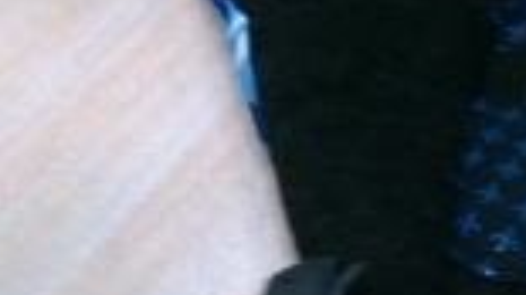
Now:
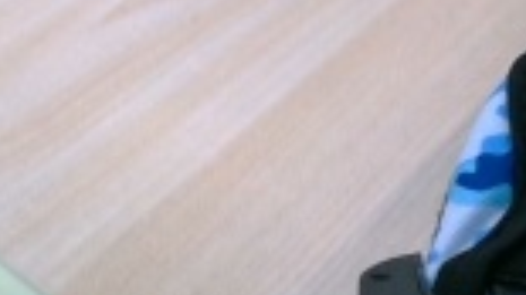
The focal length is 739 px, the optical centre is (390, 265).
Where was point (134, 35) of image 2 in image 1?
out of view
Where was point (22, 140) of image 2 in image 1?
out of view
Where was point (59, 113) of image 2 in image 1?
out of view
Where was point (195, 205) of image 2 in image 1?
out of view
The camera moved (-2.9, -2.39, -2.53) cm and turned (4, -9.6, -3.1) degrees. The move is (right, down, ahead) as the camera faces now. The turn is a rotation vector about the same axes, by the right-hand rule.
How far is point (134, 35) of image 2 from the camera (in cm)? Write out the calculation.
Same point in image 1: out of view, so can't triangulate
Estimated depth: about 22.3 cm
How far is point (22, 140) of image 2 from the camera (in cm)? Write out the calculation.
Same point in image 1: out of view, so can't triangulate
Estimated depth: about 20.0 cm
